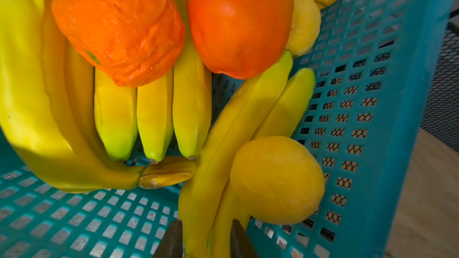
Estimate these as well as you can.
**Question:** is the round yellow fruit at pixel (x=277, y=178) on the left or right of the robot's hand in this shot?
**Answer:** right

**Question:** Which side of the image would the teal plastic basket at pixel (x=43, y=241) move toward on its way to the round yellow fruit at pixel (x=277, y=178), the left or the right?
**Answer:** right

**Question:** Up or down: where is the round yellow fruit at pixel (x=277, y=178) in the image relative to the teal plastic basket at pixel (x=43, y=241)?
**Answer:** up

